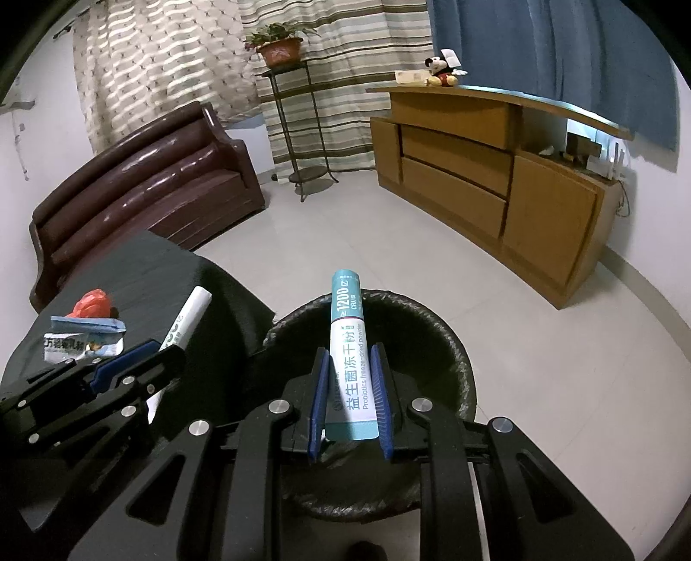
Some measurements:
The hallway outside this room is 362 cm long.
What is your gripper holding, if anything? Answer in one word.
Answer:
Sachet
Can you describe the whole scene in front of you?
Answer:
I'm in a room with a pale tiled floor, a dark red sofa, patterned curtains and a wooden cabinet with a Mickey Mouse figure on top. A table with a dark cover is on the left, with a few small items on it. A round bin with a black liner is below my gripper.
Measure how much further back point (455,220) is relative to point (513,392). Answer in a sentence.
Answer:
The camera's distance to point (455,220) is greater than its distance to point (513,392) by 54.2 cm.
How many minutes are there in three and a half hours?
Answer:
There are 210 minutes in three and a half hours.
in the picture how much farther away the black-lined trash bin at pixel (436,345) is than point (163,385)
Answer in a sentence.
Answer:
Along the depth axis, the black-lined trash bin at pixel (436,345) lies beyond point (163,385) by 14.7 cm.
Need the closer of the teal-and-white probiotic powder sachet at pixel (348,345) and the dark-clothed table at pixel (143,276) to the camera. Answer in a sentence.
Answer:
The nearer to the camera, of the teal-and-white probiotic powder sachet at pixel (348,345) and the dark-clothed table at pixel (143,276), is the teal-and-white probiotic powder sachet.
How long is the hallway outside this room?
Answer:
The hallway is 362 cm long.
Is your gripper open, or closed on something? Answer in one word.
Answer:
Closed
